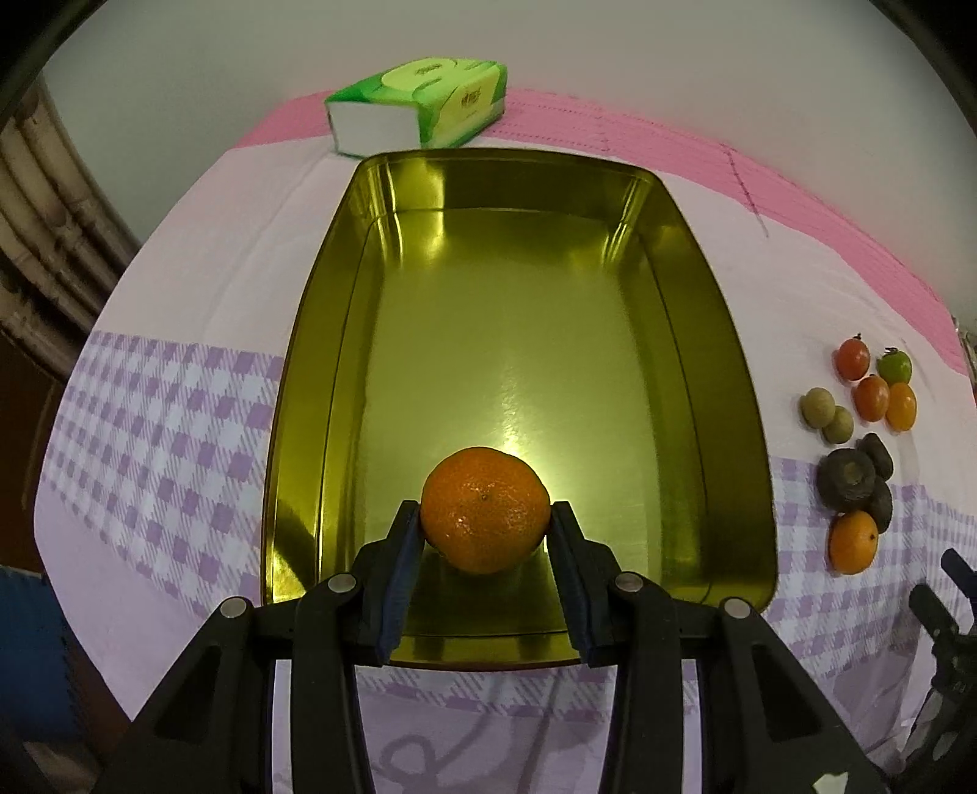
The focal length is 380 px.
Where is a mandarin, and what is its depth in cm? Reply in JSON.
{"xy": [485, 510], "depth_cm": 10.4}
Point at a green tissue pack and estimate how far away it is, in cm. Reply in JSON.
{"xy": [421, 101], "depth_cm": 18.5}
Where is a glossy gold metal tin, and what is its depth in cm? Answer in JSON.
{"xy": [702, 342], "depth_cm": 15.8}
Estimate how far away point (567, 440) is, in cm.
16.4
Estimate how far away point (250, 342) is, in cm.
17.6
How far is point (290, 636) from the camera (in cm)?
6.3
